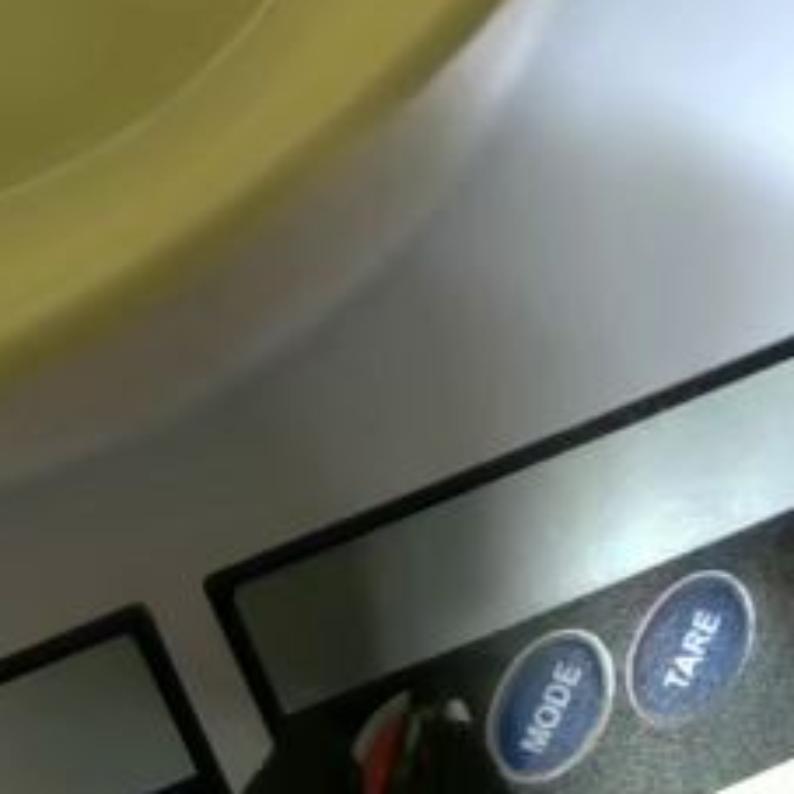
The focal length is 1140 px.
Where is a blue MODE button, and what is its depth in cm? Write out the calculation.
Position in the image: (557, 687)
Edges: (501, 681), (601, 731)
Size in pixels = √((601 - 501)² + (731 - 681)²) = 112 px
Actual size ≈ 1.1 cm
Distance = focal length × actual size / size in pixels = 1140 × 1.1 / 112 = 11.2 cm
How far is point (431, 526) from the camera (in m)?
0.103
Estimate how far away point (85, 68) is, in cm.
10.0
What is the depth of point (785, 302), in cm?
10.4
